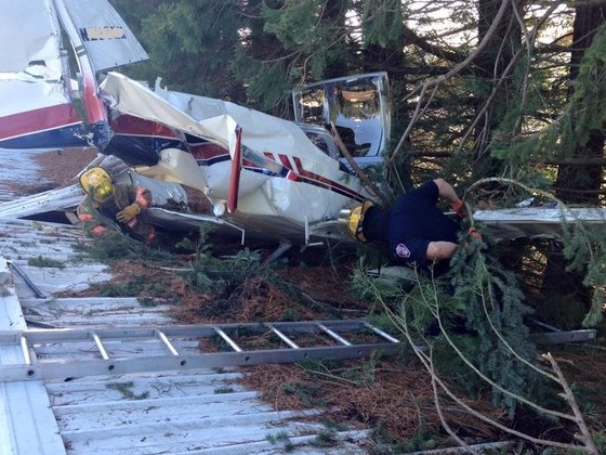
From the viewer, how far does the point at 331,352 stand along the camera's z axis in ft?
15.8

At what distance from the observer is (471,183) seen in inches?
288

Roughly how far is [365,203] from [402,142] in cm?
110

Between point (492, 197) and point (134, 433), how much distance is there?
14.7 feet

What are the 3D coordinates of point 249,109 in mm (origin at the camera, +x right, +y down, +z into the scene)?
(-582, -1275, 7153)

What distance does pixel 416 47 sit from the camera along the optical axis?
950 centimetres

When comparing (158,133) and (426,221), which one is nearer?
(426,221)

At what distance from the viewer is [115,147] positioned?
694 cm

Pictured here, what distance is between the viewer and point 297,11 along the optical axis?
295 inches

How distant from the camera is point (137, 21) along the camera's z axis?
42.4 ft

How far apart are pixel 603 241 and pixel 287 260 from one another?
3869 mm

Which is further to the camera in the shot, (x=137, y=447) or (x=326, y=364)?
(x=326, y=364)

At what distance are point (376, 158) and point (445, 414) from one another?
4352 mm

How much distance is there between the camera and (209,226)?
7259 mm

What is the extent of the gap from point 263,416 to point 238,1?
7656 mm

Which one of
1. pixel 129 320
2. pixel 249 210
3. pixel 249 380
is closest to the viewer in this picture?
pixel 249 380

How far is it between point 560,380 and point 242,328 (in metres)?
2.62

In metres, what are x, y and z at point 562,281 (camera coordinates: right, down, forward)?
(3.45, 0.71, 8.84)

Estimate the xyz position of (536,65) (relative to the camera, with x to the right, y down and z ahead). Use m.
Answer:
(2.76, -1.92, 7.82)

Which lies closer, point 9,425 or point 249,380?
point 9,425

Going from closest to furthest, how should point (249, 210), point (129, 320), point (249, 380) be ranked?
point (249, 380) < point (129, 320) < point (249, 210)

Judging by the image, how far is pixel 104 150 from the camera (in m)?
6.94

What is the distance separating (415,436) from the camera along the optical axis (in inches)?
150
